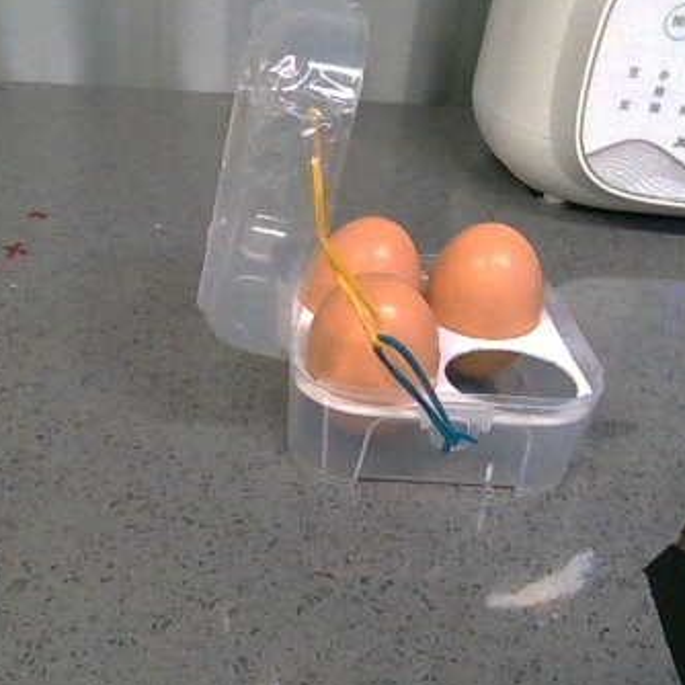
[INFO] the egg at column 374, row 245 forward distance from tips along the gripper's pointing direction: 19.2 centimeters
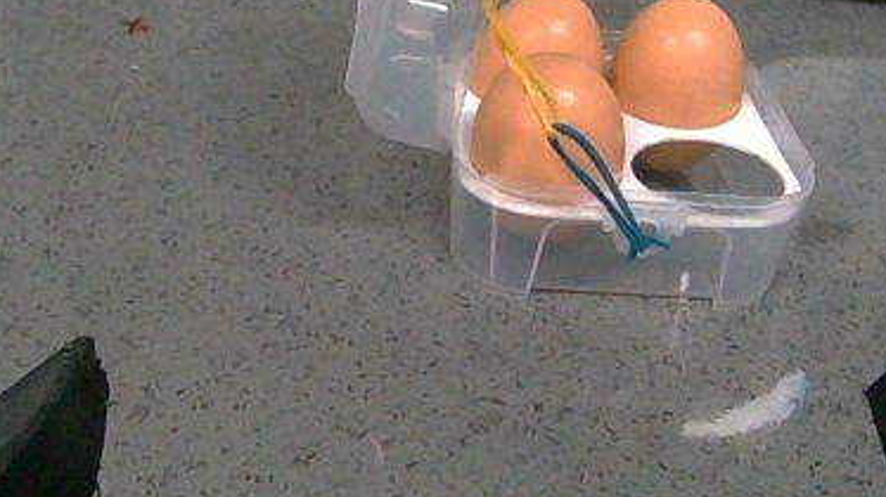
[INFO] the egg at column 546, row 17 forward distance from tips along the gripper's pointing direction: 19.3 centimeters
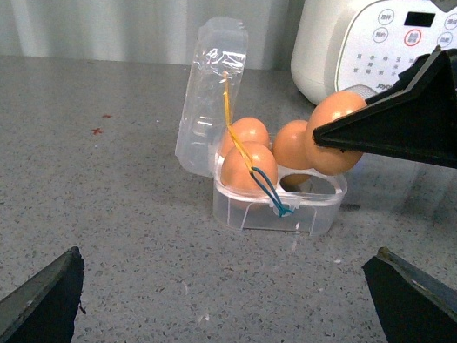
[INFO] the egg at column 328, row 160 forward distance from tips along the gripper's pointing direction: 13.8 centimeters
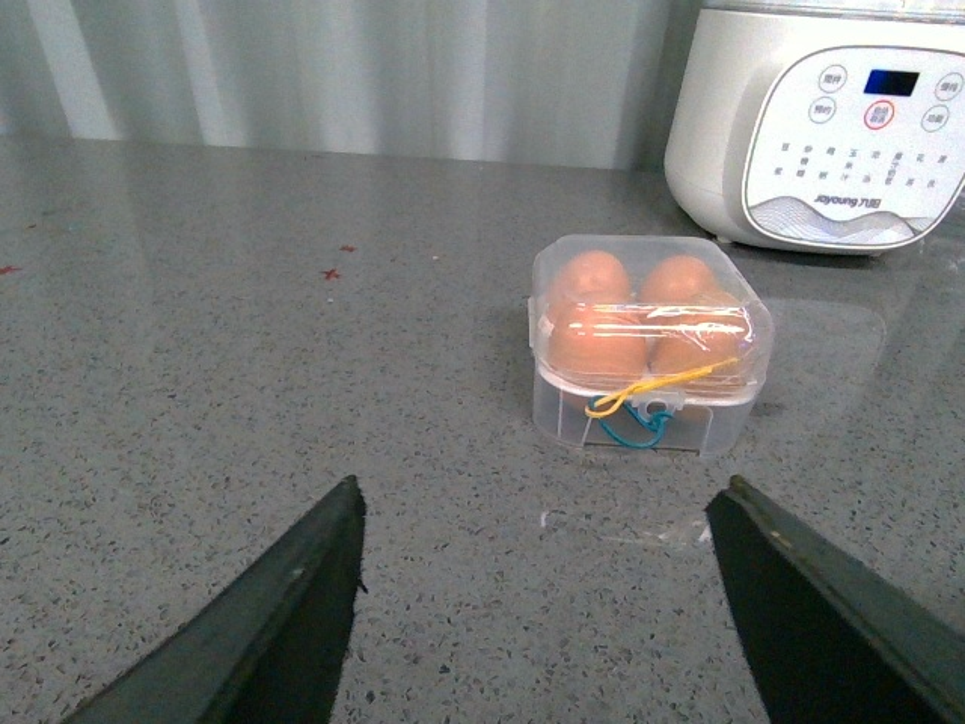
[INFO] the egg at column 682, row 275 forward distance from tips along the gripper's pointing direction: 19.5 centimeters
